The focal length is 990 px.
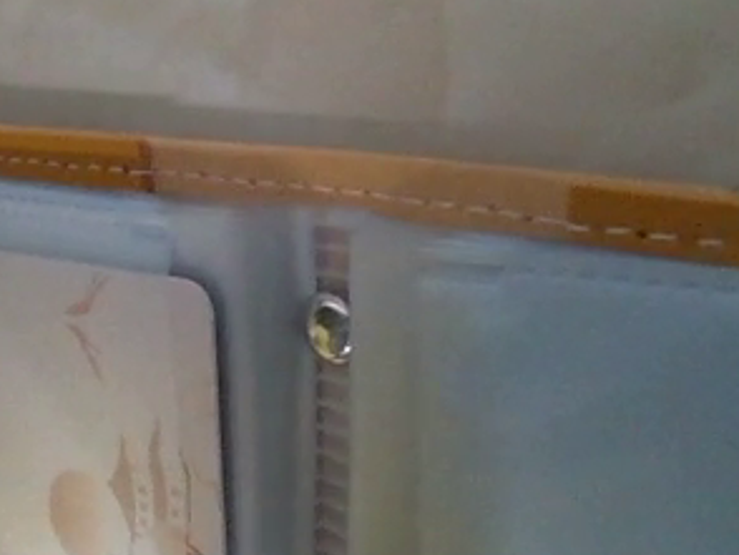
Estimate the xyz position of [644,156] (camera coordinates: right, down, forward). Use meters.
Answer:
(0.020, -0.009, 0.076)

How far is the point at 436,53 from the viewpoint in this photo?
0.083 m

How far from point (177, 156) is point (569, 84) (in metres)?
0.040

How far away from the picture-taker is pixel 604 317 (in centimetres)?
7.3

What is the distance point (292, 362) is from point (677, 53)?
0.041m

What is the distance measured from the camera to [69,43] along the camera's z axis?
0.106 metres

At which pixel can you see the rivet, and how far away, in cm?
[325,325], 8.9 cm

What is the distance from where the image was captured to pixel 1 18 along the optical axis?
112 millimetres

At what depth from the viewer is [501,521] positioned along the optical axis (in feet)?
0.263

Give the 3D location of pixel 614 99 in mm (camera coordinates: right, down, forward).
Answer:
(18, -13, 76)

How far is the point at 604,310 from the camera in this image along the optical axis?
0.240 feet

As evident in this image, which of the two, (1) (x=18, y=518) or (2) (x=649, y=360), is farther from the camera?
(1) (x=18, y=518)

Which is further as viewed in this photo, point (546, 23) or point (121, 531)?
point (121, 531)

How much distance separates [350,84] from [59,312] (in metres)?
0.039

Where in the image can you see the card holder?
[491, 199]

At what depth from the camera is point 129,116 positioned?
0.103 m

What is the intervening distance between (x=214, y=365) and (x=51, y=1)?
0.047 metres

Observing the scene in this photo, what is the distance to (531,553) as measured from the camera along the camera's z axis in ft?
0.262
